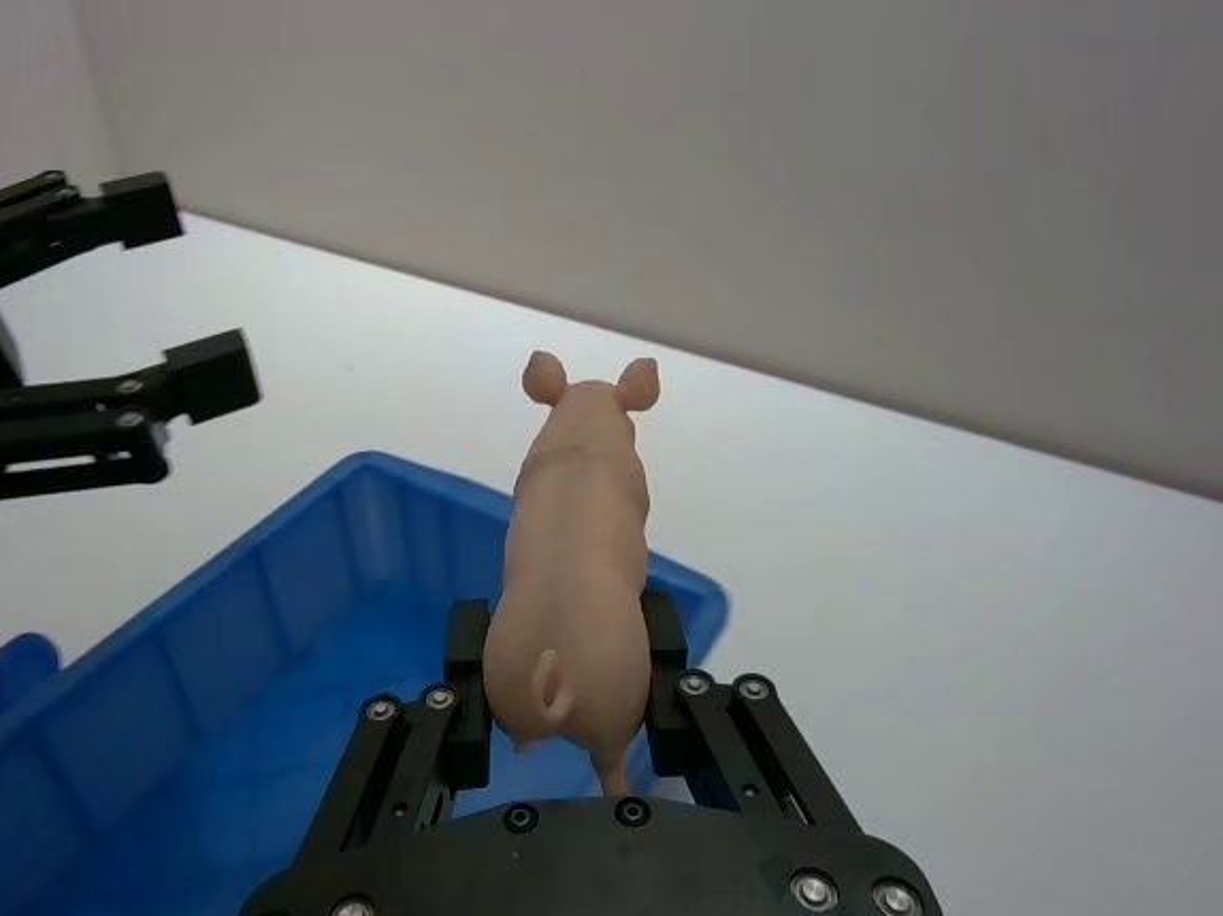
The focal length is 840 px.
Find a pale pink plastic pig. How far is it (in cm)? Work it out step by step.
Pixel: (574, 540)
Endpoints: (506, 572), (645, 577)
Apparent span = √((645 − 506)² + (577 − 572)²) = 139 px
Physical span ≈ 2.7 cm
Depth = focal length × physical span ÷ apparent span = 840 × 2.7 ÷ 139 = 16.3 cm
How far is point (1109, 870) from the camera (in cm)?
28.0
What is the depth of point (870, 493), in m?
0.44
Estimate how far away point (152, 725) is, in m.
0.30
